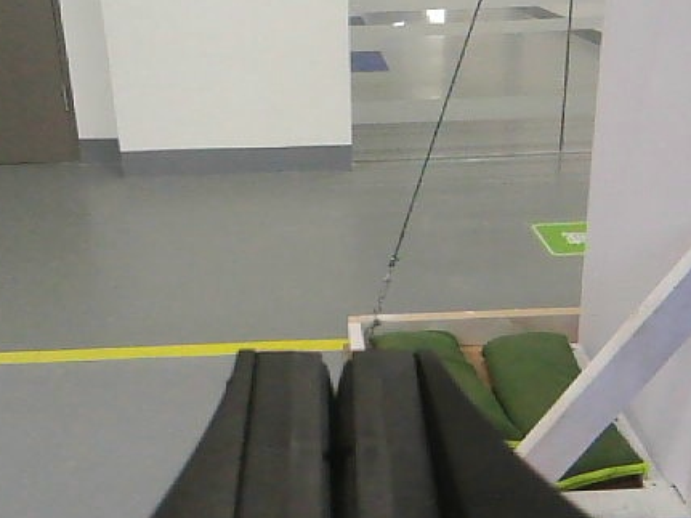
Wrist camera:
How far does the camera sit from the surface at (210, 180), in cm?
325.4cm
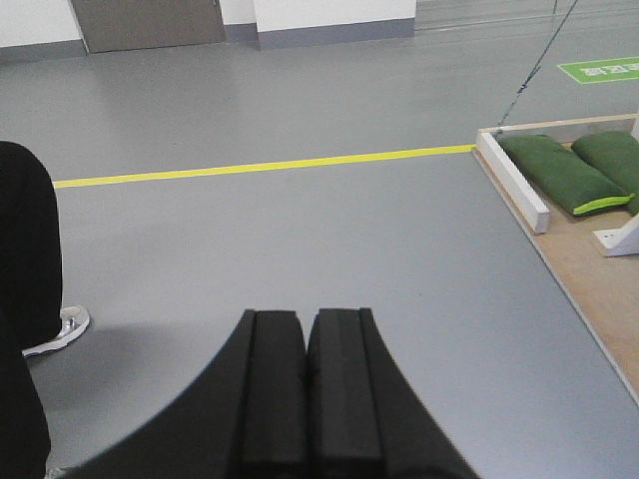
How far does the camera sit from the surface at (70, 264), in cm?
154.4cm
